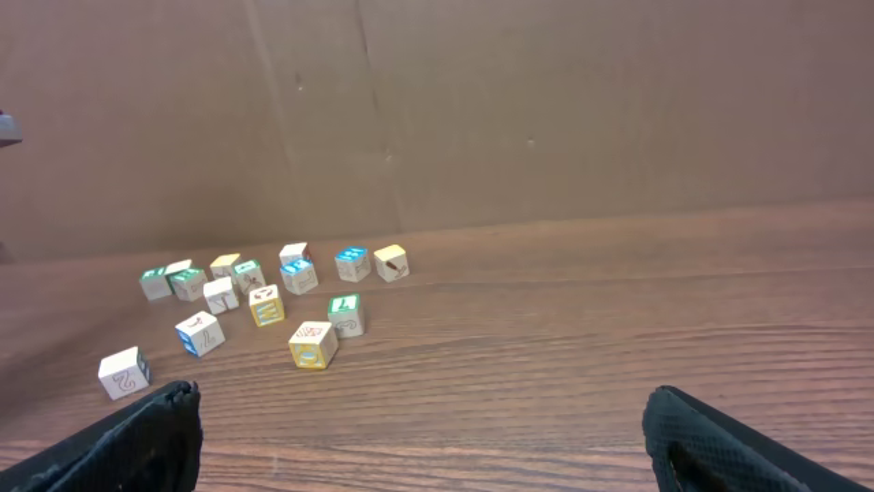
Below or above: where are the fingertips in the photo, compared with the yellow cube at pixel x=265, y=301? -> below
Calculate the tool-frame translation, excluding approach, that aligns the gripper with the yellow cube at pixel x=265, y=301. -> left: 18 cm, down: 18 cm
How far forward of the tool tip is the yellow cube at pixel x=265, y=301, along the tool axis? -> approx. 33 cm
